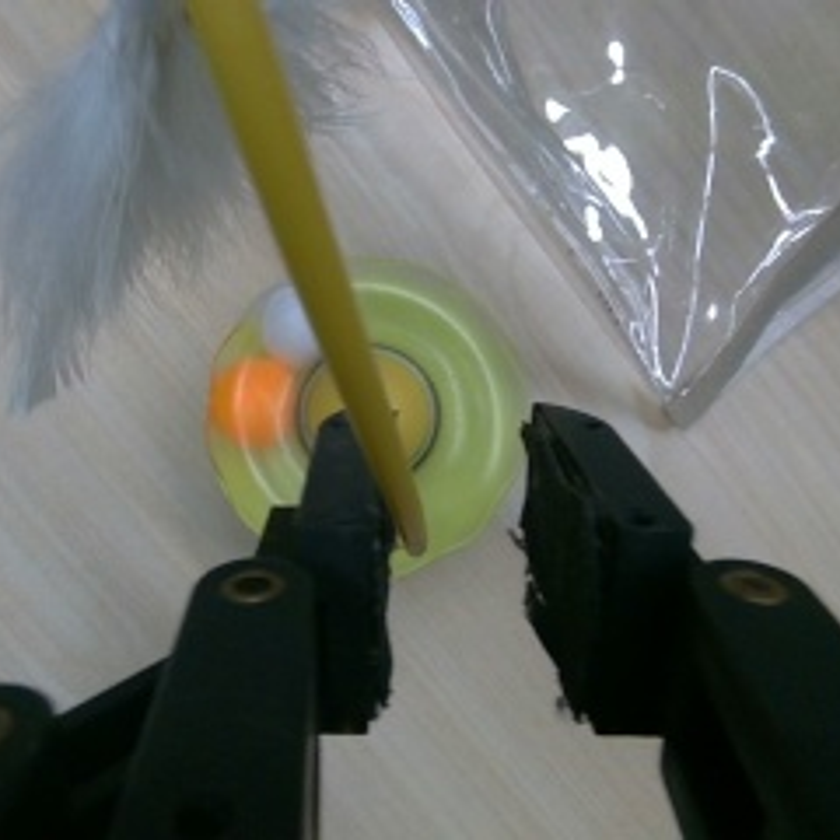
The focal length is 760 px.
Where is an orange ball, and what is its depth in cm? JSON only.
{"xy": [250, 407], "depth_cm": 19.5}
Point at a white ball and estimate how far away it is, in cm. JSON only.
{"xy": [274, 316], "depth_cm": 19.8}
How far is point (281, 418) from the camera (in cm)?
19.5
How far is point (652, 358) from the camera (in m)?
0.27
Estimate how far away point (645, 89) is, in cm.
27.7
